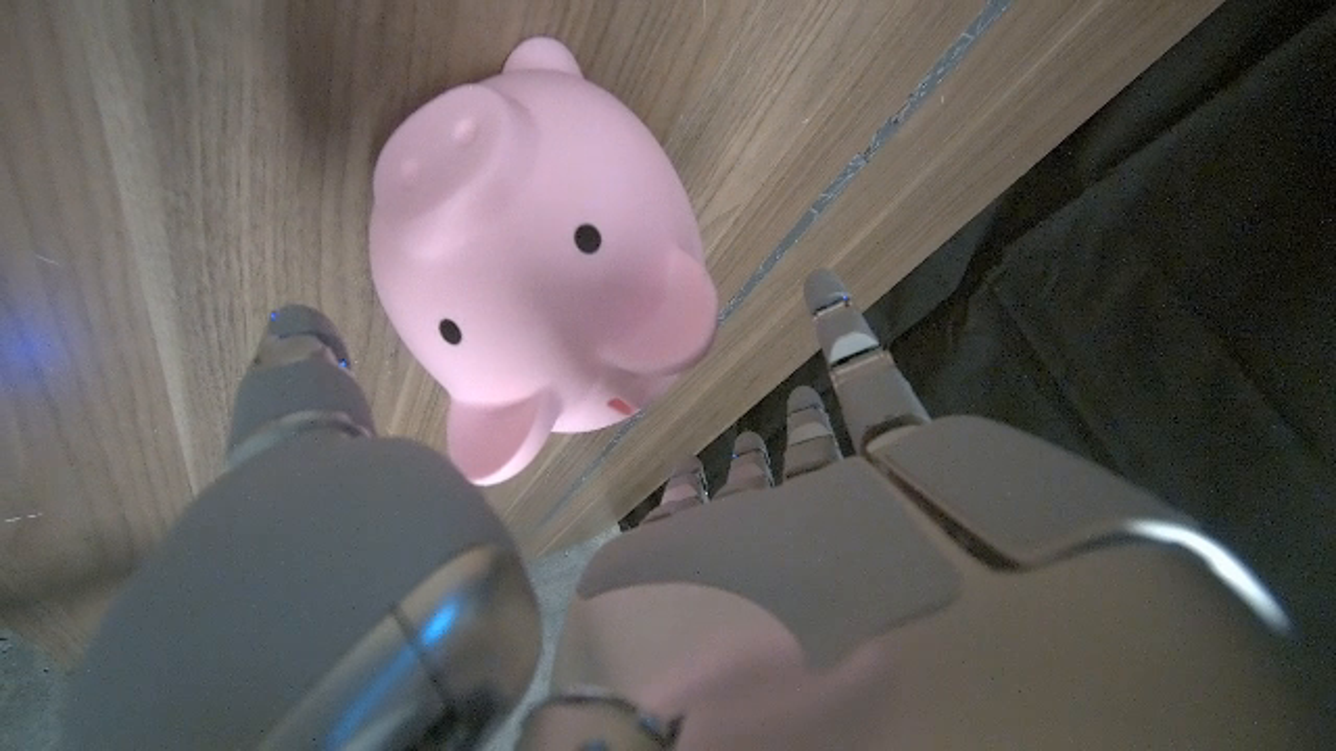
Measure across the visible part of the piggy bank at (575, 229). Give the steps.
True size ≈ 10.2 cm
Edges: (393, 324), (677, 177)
Size in pixels = √((677 - 393)² + (324 - 177)²) = 320 px
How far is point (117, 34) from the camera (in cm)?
12.3
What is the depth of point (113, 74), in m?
0.128
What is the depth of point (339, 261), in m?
0.204
